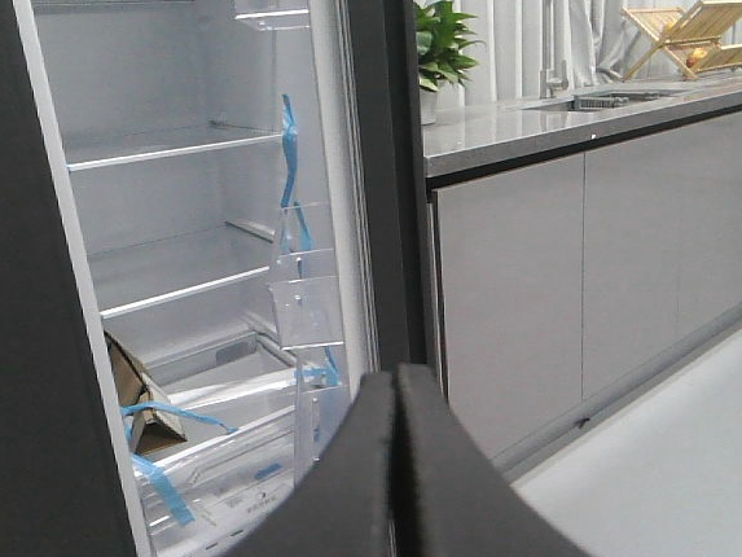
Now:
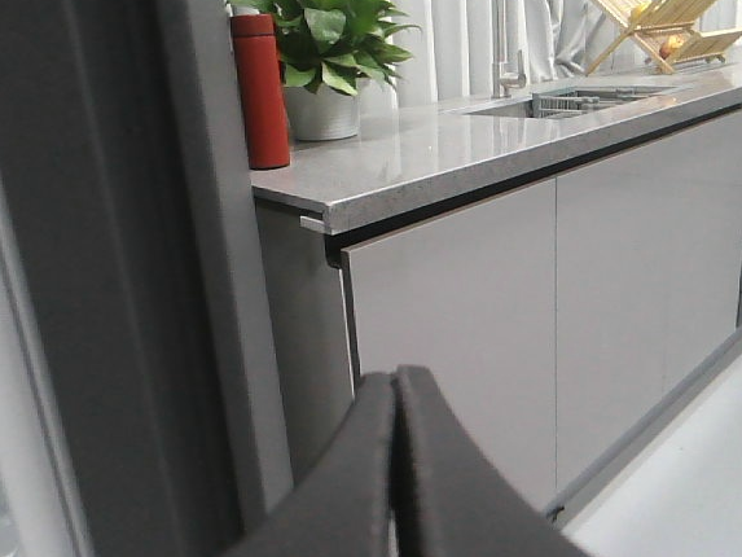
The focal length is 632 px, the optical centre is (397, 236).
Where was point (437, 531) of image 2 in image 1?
on the gripper
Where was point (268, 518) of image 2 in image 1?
on the gripper
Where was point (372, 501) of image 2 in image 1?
on the gripper
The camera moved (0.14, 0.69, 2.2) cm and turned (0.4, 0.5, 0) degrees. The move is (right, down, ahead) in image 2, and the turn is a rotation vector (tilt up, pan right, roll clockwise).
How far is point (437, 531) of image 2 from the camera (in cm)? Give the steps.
Same point in image 1: it moves with the camera, so can't triangulate
Depth by eye ≈ 6.7 cm
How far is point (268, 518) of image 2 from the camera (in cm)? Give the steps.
Same point in image 1: it moves with the camera, so can't triangulate
Depth by eye ≈ 6.9 cm
